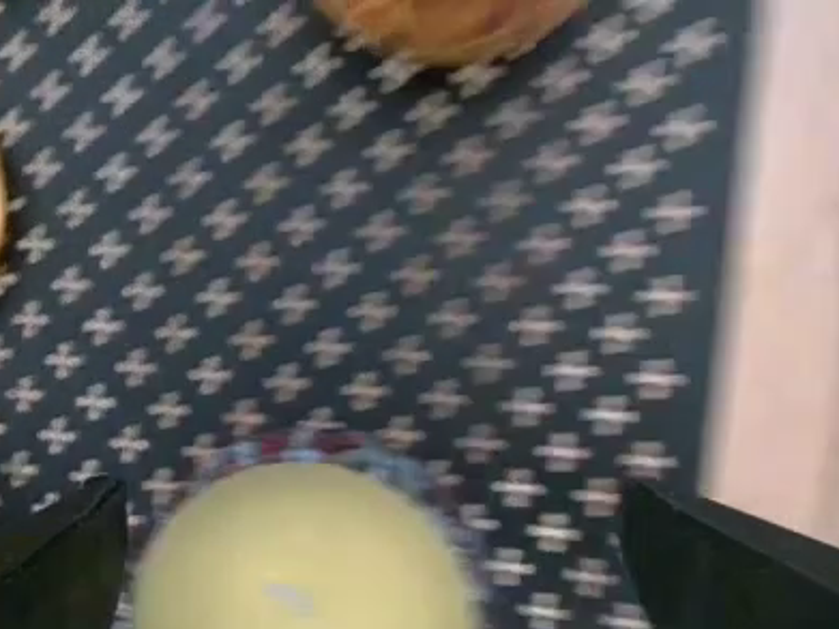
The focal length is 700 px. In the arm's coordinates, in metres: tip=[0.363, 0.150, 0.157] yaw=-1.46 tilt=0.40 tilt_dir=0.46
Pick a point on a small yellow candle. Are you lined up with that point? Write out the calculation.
Small yellow candle: at (297, 612)
Going straight down, the gripper lands at: (383, 514)
Offset right in the picture ≈ -0.014 m
Offset up in the picture ≈ -0.016 m
Picture right, in the arm's axes = (cos(yaw), sin(yaw)) = (cos(-1.46), sin(-1.46)) = (0.111, -0.994)
Picture up, in the arm's axes = (-sin(yaw), cos(yaw)) = (0.994, 0.111)
Move = offset right × picture right + offset up × picture up = -0.014 × (0.111, -0.994) + (-0.016) × (0.994, 0.111) = (-0.017, 0.012) m
Goal = tip + move = (0.363, 0.150) + (-0.017, 0.012) = (0.346, 0.162) m
Length of the move = √((-0.017)² + 0.012²) = 0.021 m
Lined up (within 0.02 m)? 0.021 ≥ 0.02, so no
